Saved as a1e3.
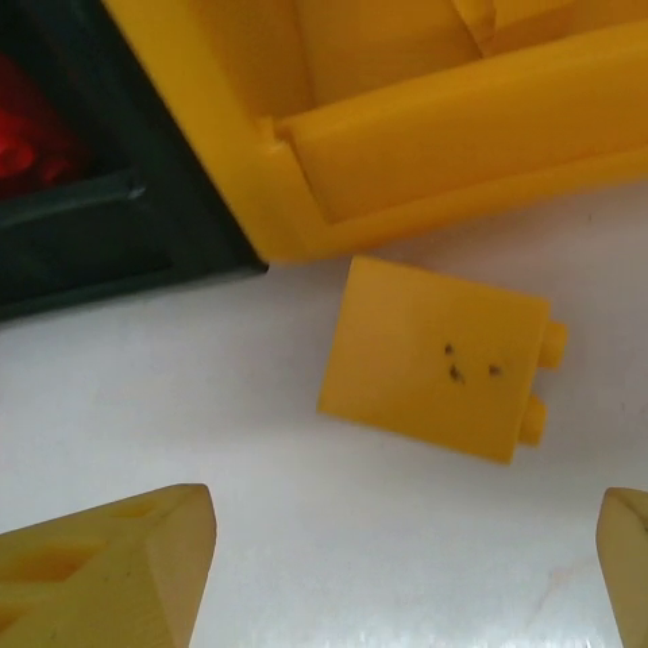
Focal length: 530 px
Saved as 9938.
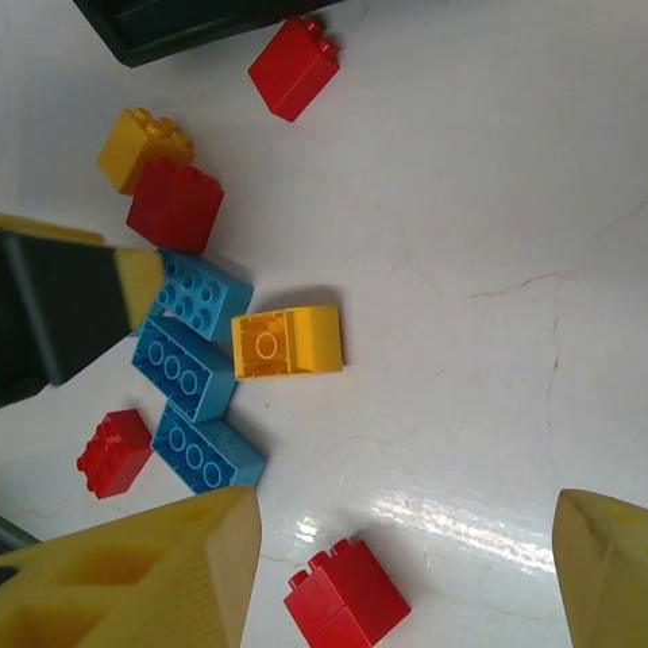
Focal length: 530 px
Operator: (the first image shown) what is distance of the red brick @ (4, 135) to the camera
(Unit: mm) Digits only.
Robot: 116
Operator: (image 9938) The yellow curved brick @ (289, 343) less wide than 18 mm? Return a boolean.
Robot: false
